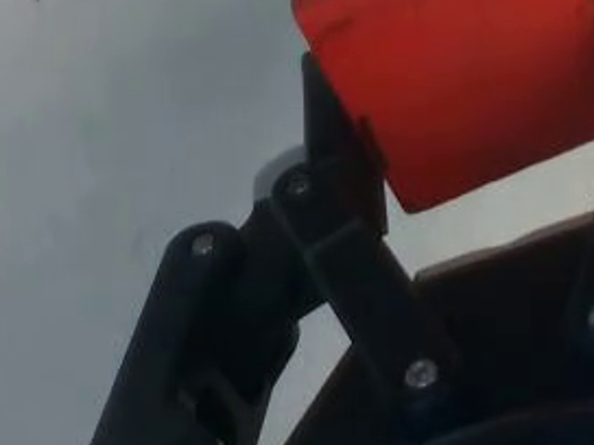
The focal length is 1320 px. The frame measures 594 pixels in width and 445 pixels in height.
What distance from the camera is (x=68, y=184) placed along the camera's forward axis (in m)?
0.399

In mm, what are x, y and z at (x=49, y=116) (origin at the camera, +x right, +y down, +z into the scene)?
(-72, -31, 387)

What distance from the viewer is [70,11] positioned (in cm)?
37.1

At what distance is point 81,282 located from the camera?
0.416 metres

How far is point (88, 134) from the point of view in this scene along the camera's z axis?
0.391 meters

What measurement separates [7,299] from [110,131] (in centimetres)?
6.7

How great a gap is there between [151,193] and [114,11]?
2.30 inches

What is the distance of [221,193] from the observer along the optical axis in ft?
1.325

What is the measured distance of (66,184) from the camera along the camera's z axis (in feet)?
1.307

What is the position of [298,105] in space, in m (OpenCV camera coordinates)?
(0.000, -0.034, 0.391)

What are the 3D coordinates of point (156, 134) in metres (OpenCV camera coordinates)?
(-0.042, -0.026, 0.392)

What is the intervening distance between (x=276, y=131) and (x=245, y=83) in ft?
0.059

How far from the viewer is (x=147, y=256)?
1.356 ft

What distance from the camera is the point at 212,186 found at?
403 mm

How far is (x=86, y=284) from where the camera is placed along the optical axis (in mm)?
416
